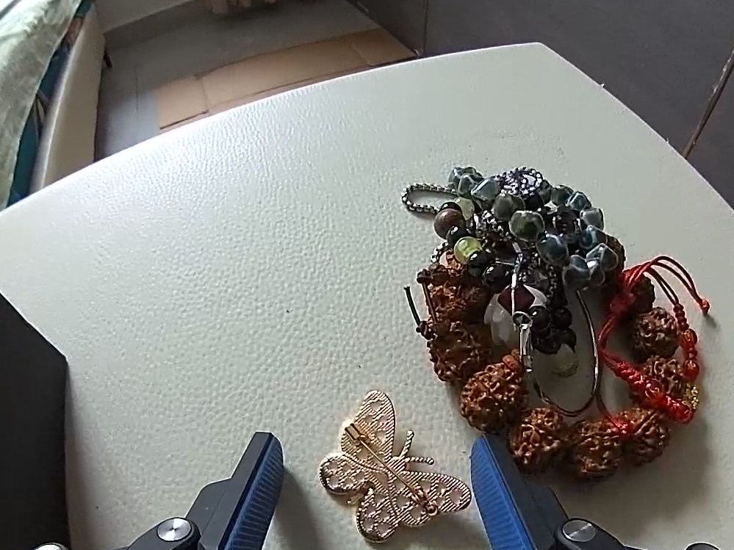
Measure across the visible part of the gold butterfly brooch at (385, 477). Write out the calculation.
Actual size: about 3.5 cm
Opposite edges: (340, 427), (426, 523)
Size in pixels = sqrt((426 - 340)^2 + (523 - 427)^2) = 129 px
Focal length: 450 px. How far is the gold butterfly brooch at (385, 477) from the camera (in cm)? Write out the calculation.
Distance from the camera = focal length * actual size / size in pixels = 450 * 3.5 / 129 = 12.2 cm
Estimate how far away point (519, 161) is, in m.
0.18
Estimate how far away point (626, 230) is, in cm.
16.1
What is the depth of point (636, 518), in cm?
10.9
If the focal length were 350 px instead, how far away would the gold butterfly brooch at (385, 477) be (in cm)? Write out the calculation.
Distance from the camera = focal length * actual size / size in pixels = 350 * 3.5 / 129 = 9.5 cm
